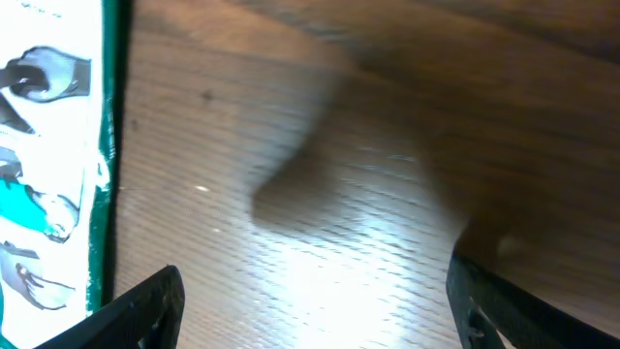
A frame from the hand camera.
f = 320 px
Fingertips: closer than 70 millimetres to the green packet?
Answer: No
